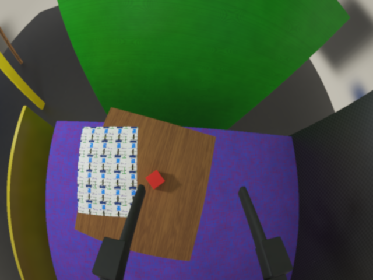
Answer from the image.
The left/right displacement of the sheet of paper at 107,170 relative to the tool tip is 260 millimetres to the left.
To grasp the cube at 155,179, the jaws have to slide left.
The axial distance from the jaws to the cube at 155,179 is 214 millimetres.
